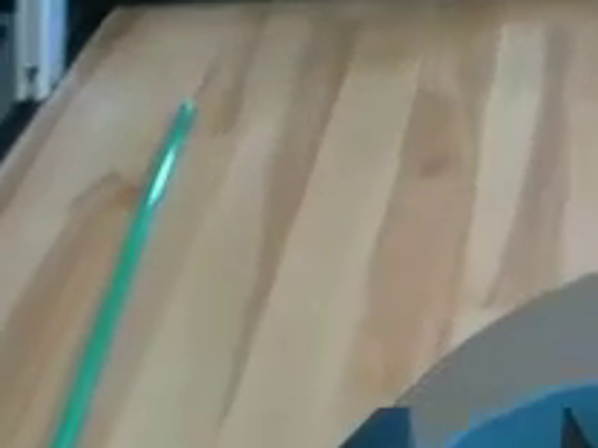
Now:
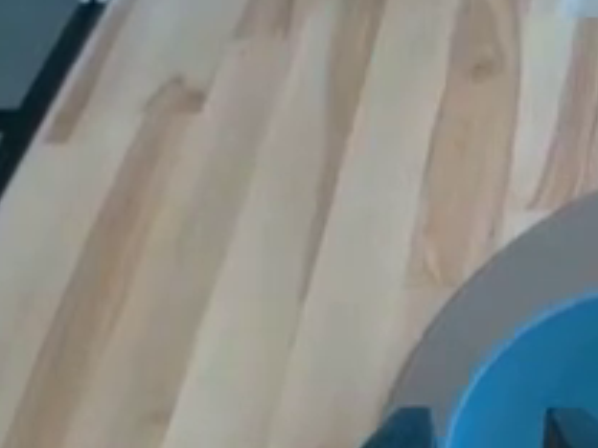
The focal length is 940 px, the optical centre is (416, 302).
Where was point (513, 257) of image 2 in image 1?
[466, 358]
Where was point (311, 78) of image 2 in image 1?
[255, 173]
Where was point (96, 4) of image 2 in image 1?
[33, 102]
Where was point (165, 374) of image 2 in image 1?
out of view
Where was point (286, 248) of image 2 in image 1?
[213, 350]
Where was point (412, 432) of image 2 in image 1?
on the gripper
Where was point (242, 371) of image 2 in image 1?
out of view
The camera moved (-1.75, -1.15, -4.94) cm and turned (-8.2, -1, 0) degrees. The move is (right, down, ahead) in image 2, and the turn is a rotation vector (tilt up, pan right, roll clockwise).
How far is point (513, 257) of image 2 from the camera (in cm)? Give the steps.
Same point in image 1: (466, 358)
Lens distortion: small
With the camera's turn undone = (466, 358) rotated by (8.2, 1, 0) degrees = (483, 223)
Parallax in y = 223 - 257 = -34 px
Pixels from centre = 223 - 302 = -79 px
Depth = (focal length * move down - pixels from centre * move ahead) / parallax = (940 * (-1.15) - (-79) * (-4.94)) / (-34) = (-1081 - 390.26) / (-34) = -1471.26 / (-34) = 43.3 cm
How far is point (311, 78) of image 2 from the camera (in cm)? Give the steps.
Same point in image 1: (255, 173)
Lens distortion: small
With the camera's turn undone = (255, 173) rotated by (8.2, 1, 0) degrees = (267, 33)
Parallax in y = 33 - 78 = -45 px
Pixels from centre = 33 - 302 = -269 px
Depth = (focal length * move down - pixels from centre * move ahead) / parallax = (940 * (-1.15) - (-269) * (-4.94)) / (-45) = (-1081 - 1328.86) / (-45) = -2409.86 / (-45) = 53.6 cm
